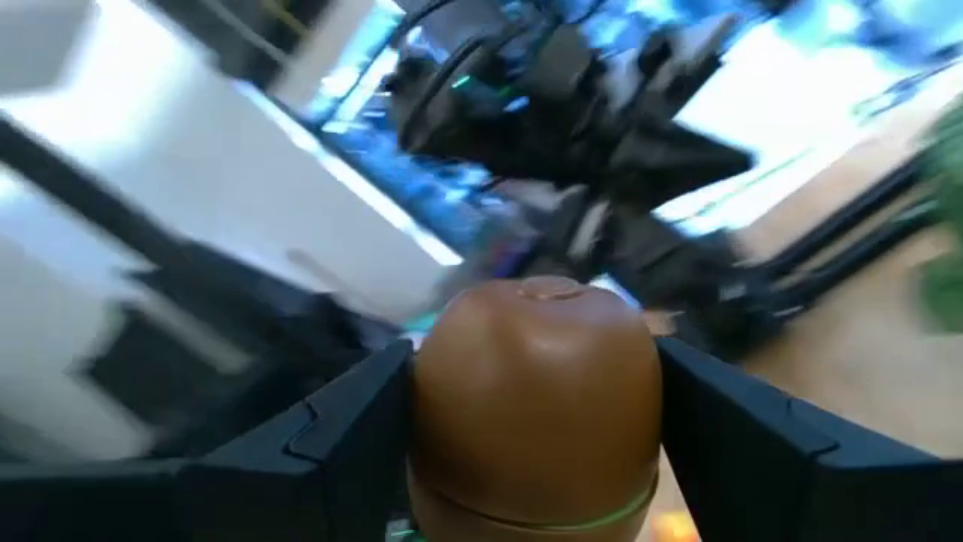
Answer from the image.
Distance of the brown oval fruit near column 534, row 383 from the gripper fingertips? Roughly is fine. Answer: That's about 3 cm.
